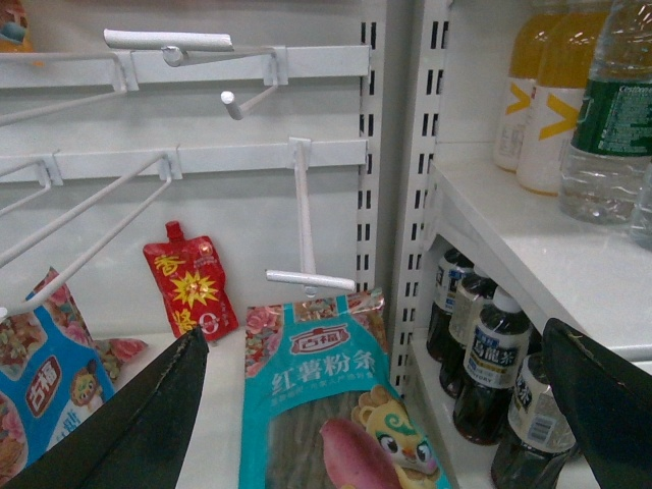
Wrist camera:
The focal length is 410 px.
Q1. Estimate the distance between the camera and the point at [11, 414]. Roughly is fine.
A1. 11in

Q2. Can you estimate how far the point at [149, 38] is from the teal noodle packet near [326, 408]? Roughly is fine.
A2. 15in

Q3. Need depth of the point at [263, 450] from the camera. Roughly is fine.
A3. 16in

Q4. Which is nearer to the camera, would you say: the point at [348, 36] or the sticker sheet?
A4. This photo doesn't show any sticker sheet.

